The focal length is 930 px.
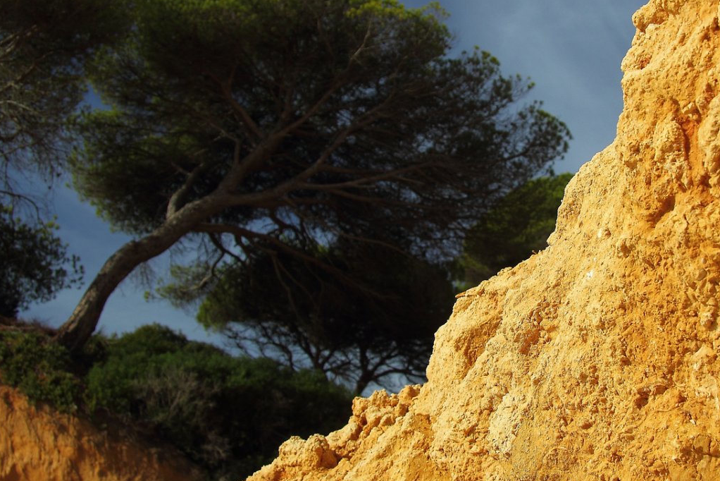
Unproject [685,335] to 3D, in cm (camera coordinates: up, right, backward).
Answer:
(-30, 102, -284)

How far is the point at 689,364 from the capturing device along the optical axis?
2.84m

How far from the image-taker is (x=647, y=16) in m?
3.31

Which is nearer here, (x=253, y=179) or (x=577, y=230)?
(x=577, y=230)

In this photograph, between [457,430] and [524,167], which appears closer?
[457,430]

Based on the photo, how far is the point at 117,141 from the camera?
58.1ft

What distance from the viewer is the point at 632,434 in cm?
293

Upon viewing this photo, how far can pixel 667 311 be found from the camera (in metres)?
2.90

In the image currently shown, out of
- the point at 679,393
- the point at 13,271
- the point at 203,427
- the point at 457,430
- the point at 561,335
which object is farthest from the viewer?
the point at 13,271

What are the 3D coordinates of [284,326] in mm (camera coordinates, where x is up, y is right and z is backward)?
(-1743, -1488, -19352)

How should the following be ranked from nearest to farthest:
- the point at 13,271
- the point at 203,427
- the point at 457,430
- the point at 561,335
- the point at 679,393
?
the point at 679,393
the point at 561,335
the point at 457,430
the point at 203,427
the point at 13,271

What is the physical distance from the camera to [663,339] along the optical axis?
2.90 m

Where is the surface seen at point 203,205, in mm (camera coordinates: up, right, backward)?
(601, -2614, -16154)

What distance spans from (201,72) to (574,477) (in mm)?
14171

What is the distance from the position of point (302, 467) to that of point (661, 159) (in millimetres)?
2884

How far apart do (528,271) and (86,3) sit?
12.9 metres

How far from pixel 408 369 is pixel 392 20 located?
7.00 metres

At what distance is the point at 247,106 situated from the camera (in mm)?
17219

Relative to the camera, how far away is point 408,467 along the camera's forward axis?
13.9 feet

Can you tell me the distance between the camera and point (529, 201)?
53.9 ft

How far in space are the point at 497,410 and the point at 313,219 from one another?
44.0ft

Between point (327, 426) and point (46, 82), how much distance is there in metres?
7.39

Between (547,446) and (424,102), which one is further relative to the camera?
(424,102)
